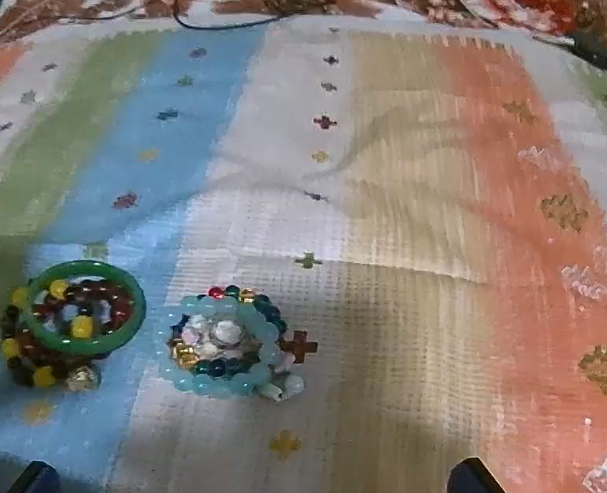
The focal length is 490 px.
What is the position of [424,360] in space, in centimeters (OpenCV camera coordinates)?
(6.6, 6.0, 25.2)

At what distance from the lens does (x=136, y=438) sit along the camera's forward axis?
0.733 ft

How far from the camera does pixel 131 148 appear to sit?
1.287ft

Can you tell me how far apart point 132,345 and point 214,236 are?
0.295ft

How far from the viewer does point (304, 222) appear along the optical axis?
0.32m

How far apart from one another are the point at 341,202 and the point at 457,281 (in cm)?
9.5

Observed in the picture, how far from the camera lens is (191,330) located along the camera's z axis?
265 millimetres

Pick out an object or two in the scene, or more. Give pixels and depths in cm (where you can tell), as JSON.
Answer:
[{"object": "blue beads", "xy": [229, 355], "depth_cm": 25.6}, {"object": "bangle", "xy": [87, 311]}]

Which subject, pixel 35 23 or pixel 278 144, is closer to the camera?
pixel 278 144

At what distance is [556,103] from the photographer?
45.7cm

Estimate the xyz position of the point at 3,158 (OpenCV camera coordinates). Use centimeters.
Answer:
(-28.1, -9.7, 39.8)

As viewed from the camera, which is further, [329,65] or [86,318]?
[329,65]

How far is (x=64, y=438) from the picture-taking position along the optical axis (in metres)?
0.22

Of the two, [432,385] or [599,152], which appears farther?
[599,152]

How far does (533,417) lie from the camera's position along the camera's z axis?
229 mm

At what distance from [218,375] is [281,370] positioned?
0.03m

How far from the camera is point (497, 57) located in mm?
517

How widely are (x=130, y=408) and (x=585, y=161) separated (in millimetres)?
418
